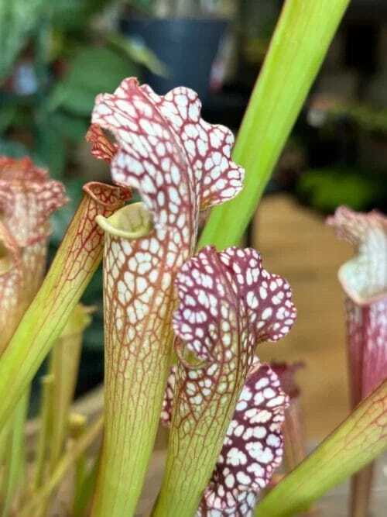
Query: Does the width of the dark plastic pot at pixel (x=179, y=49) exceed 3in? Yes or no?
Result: yes
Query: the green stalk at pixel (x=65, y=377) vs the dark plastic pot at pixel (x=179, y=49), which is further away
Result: the dark plastic pot
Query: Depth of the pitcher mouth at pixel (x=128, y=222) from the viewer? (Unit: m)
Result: 0.482m
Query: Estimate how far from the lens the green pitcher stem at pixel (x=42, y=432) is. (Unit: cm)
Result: 61.5cm
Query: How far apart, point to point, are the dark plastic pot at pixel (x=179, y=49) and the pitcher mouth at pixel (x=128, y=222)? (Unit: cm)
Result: 133.3cm
